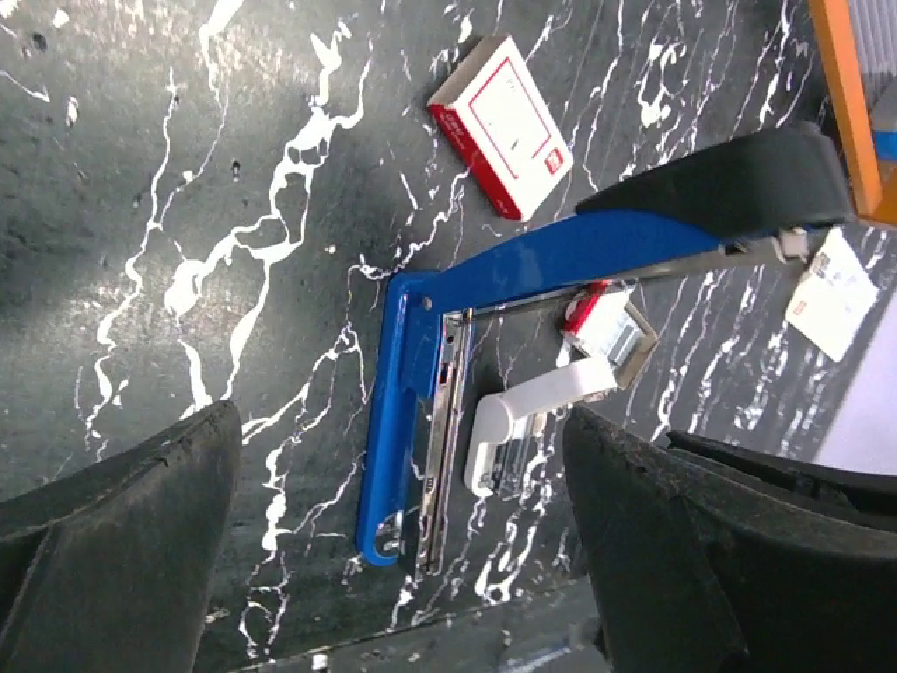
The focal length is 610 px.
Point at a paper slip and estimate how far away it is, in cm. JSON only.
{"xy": [834, 295], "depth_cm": 55.1}
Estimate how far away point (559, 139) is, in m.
0.27
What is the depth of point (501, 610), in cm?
41.2
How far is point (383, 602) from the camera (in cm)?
33.4
